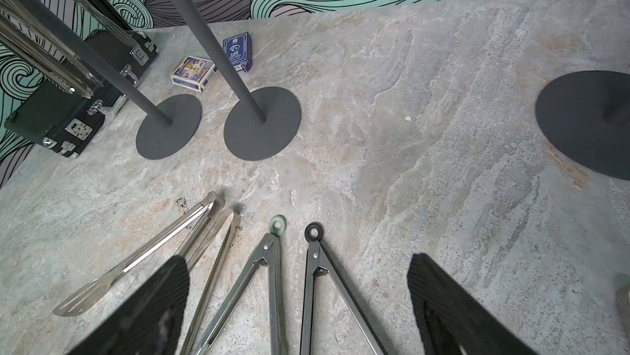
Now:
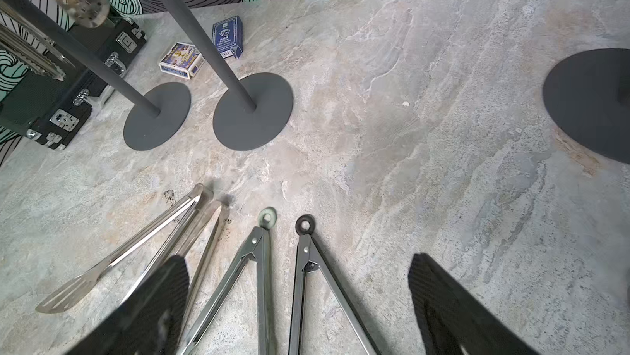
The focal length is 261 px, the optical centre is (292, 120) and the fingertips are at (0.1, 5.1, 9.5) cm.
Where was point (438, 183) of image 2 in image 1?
[439, 194]
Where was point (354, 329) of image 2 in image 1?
[362, 331]
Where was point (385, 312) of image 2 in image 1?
[391, 316]
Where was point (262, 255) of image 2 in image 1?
[272, 261]
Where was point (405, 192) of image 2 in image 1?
[408, 201]
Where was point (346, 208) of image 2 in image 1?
[353, 217]
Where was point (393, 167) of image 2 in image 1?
[397, 178]
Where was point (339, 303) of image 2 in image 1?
[347, 306]
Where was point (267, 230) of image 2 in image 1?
[278, 237]
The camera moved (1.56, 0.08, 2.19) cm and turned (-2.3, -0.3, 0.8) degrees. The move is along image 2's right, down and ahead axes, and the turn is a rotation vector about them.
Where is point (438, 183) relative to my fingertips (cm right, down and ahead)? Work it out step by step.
Same point in image 1: (439, 194)
Lens distortion: small
With the camera's turn undone = (439, 194) rotated by (2.3, 0.3, -0.8) degrees = (440, 181)
Parallax in x = 440 − 438 = 2 px, too small to triangulate
Estimated depth ≈ 30.1 cm
Right of the camera ≈ 16.8 cm
Down from the camera ≈ 6.8 cm
From the fingertips = (right, down, depth) − fingertips = (16.8, 6.8, 30.1) − (0.1, 5.1, 9.5) = (16.7, 1.7, 20.6) cm
If I closed now, would that point be between the fingertips? no
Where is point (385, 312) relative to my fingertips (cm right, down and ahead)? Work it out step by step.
Same point in image 1: (391, 316)
Lens distortion: small, but non-square pixels can throw off triangulation
Estimated depth ≈ 25.4 cm
Right of the camera ≈ 9.0 cm
Down from the camera ≈ 17.5 cm
From the fingertips = (right, down, depth) − fingertips = (9.0, 17.5, 25.4) − (0.1, 5.1, 9.5) = (8.9, 12.4, 15.9) cm
If I closed now, would that point be between the fingertips? no
